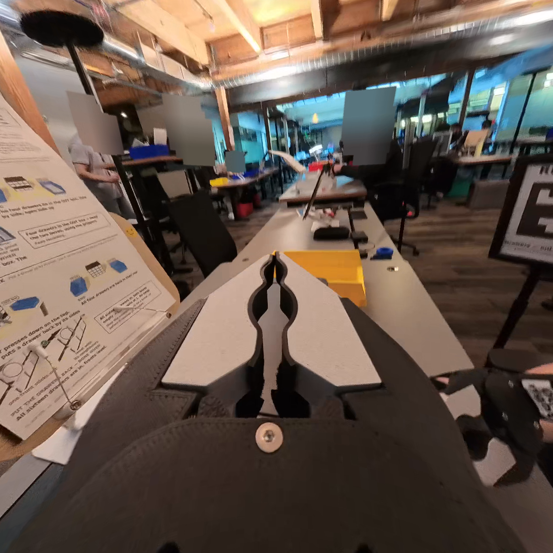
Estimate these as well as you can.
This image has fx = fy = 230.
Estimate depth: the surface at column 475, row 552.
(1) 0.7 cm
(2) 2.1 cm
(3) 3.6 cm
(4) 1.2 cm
3
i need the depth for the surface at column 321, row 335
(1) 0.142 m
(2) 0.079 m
2
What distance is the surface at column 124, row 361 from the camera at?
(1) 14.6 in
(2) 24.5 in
1
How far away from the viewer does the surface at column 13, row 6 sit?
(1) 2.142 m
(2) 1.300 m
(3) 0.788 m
1
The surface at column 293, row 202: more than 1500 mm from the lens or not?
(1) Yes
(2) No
1
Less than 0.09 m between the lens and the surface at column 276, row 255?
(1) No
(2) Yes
1
